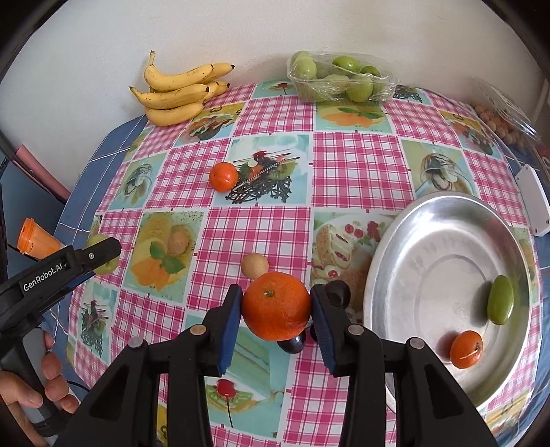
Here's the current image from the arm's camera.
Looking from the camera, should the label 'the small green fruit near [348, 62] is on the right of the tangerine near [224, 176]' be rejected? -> No
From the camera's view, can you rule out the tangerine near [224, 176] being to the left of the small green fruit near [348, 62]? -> No
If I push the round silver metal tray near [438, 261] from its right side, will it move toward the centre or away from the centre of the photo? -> Toward the centre
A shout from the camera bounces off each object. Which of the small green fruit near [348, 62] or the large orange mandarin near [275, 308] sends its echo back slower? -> The small green fruit
